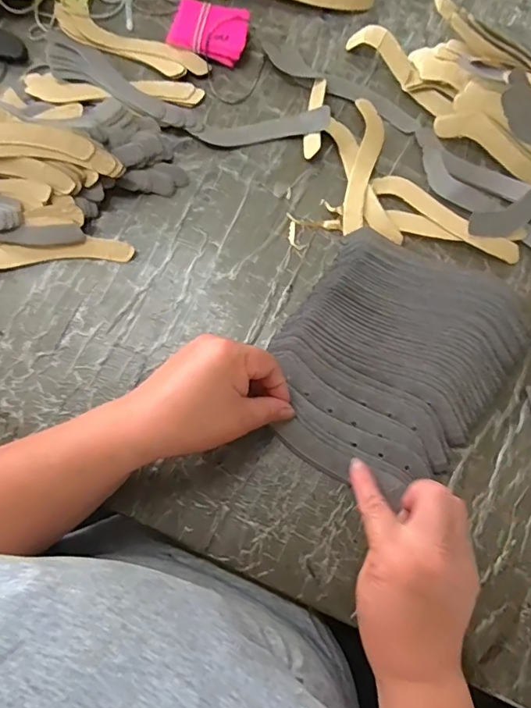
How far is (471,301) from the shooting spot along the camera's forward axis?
0.386 m

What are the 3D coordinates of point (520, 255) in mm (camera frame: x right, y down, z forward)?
(219, -84, 417)

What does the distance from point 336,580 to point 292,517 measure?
2.20 inches

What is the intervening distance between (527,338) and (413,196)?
155 millimetres

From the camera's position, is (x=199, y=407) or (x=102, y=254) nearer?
(x=199, y=407)

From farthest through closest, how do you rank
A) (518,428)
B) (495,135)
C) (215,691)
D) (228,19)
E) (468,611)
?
(228,19) → (495,135) → (518,428) → (468,611) → (215,691)

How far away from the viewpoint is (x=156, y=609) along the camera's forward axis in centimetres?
25.6

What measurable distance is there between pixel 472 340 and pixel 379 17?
33.8 centimetres

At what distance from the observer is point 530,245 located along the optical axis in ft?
1.365

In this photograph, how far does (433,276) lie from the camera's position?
0.403m

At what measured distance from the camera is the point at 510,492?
0.368 metres

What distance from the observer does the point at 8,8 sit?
49.7cm

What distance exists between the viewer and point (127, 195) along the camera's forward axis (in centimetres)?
45.3

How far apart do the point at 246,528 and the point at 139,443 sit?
115mm

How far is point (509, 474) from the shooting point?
0.371 m

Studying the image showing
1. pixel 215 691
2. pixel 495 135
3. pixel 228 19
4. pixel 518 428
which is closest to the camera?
pixel 215 691

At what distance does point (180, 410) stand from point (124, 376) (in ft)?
0.364

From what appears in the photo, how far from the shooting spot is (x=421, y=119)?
45.5 cm

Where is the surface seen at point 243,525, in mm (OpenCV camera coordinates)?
(-16, 132, 374)

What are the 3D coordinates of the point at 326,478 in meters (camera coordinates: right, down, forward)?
(0.048, 0.097, 0.380)

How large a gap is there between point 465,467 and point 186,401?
22.2 centimetres

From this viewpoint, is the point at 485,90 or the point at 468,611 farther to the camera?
the point at 485,90

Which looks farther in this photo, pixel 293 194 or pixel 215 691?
pixel 293 194
